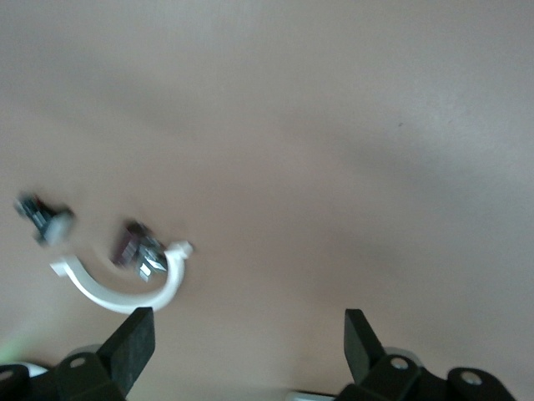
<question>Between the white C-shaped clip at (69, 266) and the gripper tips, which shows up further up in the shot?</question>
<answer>the white C-shaped clip at (69, 266)</answer>
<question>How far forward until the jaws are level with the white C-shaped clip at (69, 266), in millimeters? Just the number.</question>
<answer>283</answer>
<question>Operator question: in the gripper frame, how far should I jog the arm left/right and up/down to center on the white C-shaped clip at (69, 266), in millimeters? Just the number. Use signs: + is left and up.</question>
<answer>(271, -51)</answer>
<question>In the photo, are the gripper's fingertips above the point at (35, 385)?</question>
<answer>yes</answer>
